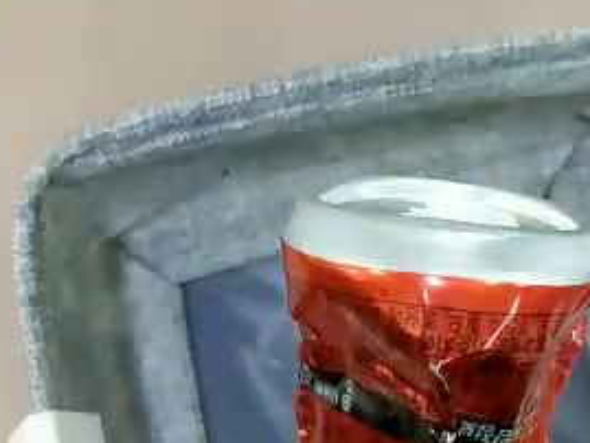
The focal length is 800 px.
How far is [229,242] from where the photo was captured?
31.9cm

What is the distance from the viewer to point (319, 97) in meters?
0.249

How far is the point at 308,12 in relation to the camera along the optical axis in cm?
35.6

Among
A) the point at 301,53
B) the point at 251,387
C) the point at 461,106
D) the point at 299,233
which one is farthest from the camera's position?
the point at 301,53

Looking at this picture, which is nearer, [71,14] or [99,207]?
[99,207]

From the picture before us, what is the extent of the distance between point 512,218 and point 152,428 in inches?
8.92

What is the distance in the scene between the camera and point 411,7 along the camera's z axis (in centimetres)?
34.9

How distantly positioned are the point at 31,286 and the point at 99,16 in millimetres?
185

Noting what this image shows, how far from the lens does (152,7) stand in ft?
1.210

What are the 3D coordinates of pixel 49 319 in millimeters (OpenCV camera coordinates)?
(-76, 29, 237)

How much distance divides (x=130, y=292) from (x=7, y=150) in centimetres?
10.6

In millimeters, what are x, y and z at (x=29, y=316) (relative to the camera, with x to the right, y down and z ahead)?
(-80, 27, 229)

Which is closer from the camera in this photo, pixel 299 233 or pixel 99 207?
pixel 299 233

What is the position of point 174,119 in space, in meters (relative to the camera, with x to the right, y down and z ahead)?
(-0.038, -0.032, 0.246)

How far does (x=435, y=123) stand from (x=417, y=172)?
0.025 meters

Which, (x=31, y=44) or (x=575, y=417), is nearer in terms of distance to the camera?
(x=575, y=417)

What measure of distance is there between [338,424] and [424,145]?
0.206 meters

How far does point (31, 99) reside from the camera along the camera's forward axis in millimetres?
367

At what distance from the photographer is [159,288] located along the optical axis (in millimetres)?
318

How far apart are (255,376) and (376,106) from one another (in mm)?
120

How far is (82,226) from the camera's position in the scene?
27.9 centimetres

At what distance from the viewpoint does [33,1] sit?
0.382 meters

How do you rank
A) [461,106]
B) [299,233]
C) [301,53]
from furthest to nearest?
[301,53] → [461,106] → [299,233]
